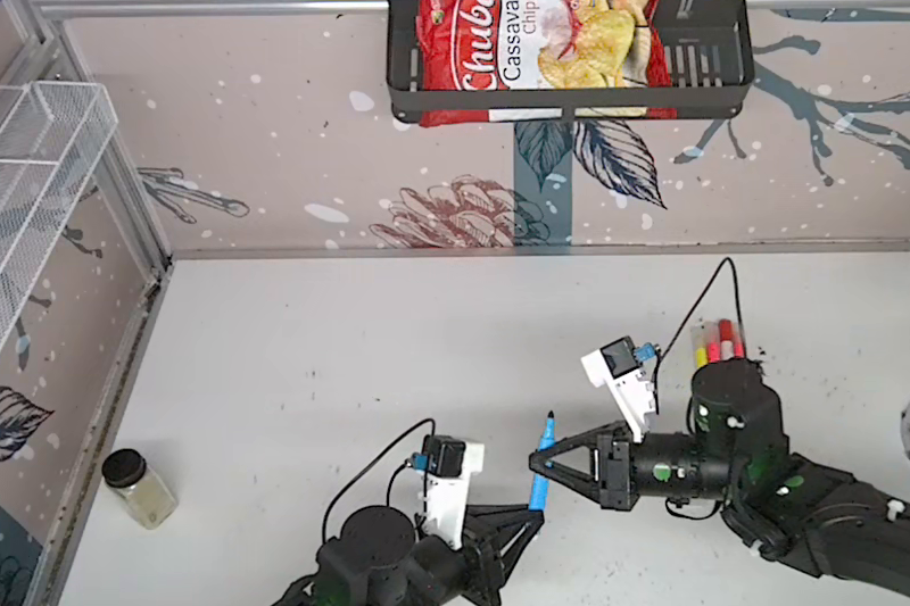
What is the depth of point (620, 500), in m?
0.705
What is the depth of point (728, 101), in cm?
93.7
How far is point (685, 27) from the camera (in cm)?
94.2
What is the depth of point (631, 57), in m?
0.896
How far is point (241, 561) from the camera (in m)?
0.957
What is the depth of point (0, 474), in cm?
91.8
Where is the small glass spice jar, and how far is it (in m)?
(131, 478), 0.886 m
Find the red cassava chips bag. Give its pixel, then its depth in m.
(499, 39), 0.899 m
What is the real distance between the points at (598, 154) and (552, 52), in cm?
28.3
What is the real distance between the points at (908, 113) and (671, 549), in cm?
66.0
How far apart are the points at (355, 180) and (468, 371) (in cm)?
32.4
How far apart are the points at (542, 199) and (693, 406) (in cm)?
61.1
